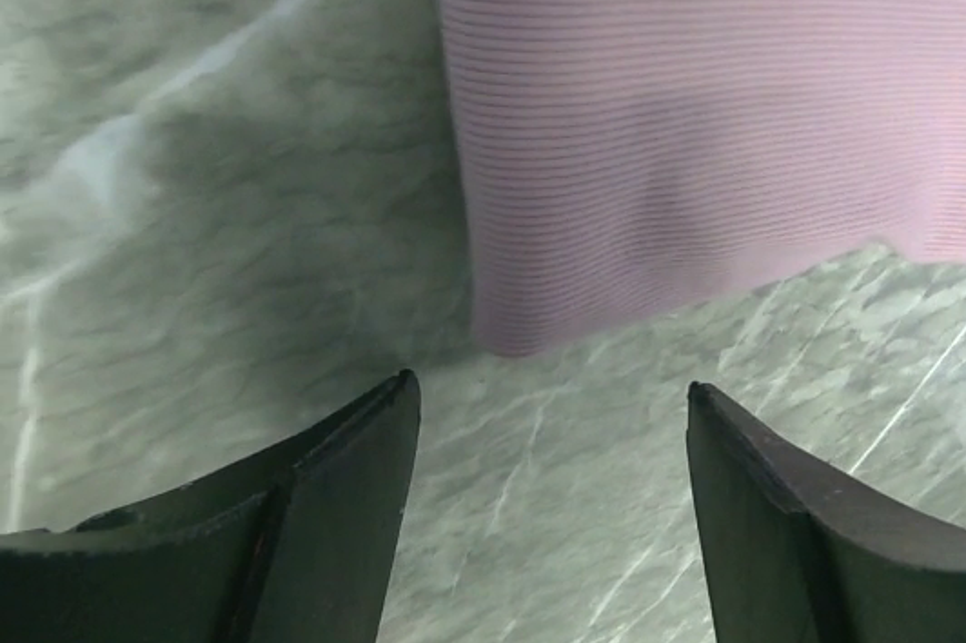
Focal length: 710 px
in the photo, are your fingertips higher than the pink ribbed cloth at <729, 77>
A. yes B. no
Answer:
B
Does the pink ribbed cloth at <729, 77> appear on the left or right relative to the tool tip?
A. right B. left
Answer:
A
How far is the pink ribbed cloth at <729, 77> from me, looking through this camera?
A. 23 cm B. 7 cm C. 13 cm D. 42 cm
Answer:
C
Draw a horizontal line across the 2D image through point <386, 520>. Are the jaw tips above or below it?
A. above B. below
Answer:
A
